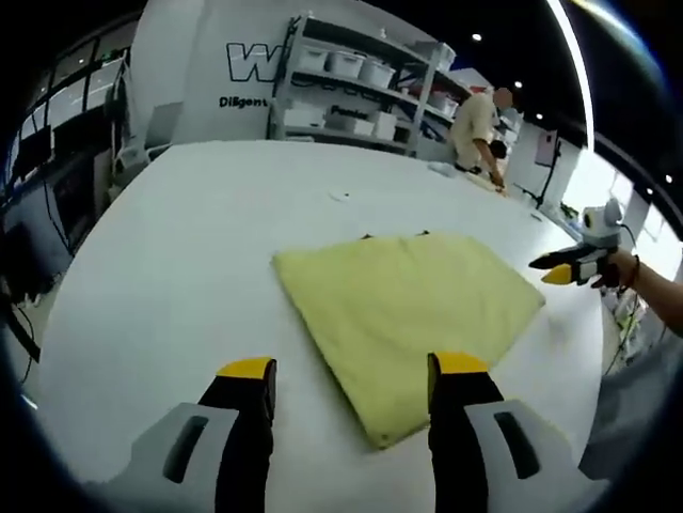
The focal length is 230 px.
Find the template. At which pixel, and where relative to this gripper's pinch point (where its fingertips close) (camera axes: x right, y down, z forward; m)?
(368,235), offset (0.034, -0.080, 0.192)

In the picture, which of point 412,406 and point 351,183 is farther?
point 351,183

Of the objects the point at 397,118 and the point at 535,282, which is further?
the point at 397,118

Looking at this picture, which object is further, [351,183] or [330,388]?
[351,183]

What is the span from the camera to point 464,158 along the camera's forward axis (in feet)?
4.361

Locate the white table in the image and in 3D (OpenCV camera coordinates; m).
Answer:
(181, 257), at (-0.182, 0.001, 0.203)

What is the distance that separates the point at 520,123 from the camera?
9.867ft

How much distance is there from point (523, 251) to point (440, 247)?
32.0 cm

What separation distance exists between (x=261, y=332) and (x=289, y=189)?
0.299m

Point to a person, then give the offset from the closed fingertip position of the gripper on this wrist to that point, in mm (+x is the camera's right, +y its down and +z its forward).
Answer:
(475,128), offset (861, -901, 1030)

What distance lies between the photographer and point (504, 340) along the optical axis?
0.199m

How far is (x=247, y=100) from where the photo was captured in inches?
69.52

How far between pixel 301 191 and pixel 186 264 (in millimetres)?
255

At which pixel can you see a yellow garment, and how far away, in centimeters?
(411, 305), 22.0 centimeters

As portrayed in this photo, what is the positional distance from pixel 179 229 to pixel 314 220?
0.634 feet

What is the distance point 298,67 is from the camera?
4.388 feet

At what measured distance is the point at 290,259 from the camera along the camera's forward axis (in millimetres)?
238

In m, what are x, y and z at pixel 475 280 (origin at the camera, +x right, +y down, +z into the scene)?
(0.181, 0.034, 0.281)

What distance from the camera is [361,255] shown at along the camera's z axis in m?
0.270

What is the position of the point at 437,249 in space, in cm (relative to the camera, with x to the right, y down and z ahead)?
(13.7, -1.1, 32.5)

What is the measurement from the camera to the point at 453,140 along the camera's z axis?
1.349 m
